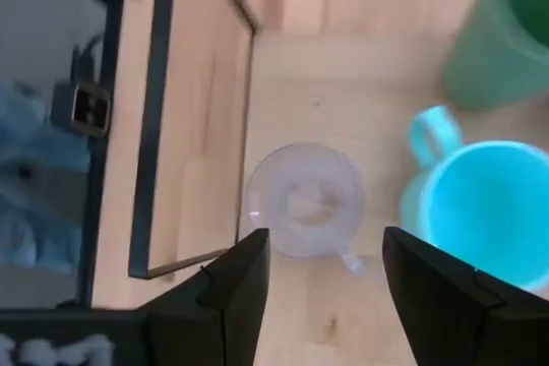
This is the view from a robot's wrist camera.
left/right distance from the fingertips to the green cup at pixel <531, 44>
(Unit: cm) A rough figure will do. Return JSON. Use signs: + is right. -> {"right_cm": 10}
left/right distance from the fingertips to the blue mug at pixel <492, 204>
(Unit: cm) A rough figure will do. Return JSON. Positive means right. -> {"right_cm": 14}
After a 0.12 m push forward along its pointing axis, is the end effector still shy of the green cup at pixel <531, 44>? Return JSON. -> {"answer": false}
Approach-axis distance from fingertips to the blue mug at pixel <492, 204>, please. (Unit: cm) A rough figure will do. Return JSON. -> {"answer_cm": 13}
